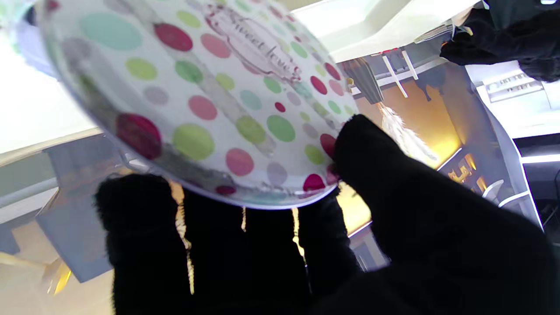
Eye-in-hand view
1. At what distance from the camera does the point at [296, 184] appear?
89 mm
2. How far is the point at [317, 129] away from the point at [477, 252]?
75 mm
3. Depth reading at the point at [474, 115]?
1017 mm
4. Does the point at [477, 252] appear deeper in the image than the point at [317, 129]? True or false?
False
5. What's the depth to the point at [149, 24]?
86 mm
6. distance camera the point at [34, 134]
399 mm
